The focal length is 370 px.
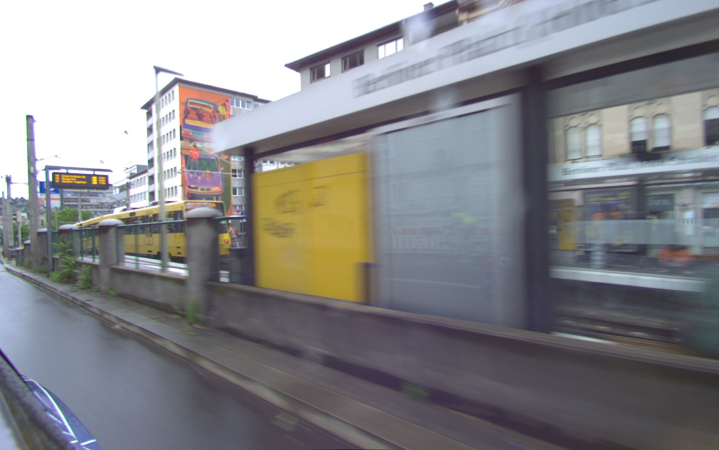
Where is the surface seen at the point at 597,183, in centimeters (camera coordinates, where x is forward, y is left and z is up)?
(250, -163, 26)

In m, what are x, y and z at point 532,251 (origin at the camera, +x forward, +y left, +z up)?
(2.72, -1.30, -0.19)

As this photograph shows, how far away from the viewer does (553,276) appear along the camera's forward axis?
2.64 m

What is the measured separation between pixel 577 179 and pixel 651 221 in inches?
19.4

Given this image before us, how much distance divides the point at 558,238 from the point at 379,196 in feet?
5.31

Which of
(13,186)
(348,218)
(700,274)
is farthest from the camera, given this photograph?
(13,186)

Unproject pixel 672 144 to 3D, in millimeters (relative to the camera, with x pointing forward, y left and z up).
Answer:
(2237, -1910, 460)

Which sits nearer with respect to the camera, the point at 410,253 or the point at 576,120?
the point at 576,120

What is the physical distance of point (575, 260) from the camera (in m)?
2.56

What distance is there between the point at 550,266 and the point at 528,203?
0.46 m

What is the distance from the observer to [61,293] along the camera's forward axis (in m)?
8.90

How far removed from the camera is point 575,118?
8.43 feet

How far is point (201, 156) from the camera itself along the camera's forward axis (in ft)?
184

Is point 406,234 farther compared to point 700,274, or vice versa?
point 406,234

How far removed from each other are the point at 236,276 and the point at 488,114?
1588 centimetres

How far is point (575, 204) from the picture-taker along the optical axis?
8.45 ft

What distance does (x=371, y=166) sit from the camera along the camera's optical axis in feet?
12.8

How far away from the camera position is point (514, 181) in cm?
276

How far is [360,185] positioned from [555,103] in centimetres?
191

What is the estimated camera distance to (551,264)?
267 centimetres

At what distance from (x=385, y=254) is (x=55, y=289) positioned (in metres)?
9.87

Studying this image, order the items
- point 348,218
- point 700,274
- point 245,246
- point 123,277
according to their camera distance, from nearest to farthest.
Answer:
point 700,274 < point 348,218 < point 245,246 < point 123,277

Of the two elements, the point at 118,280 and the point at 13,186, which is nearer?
the point at 118,280
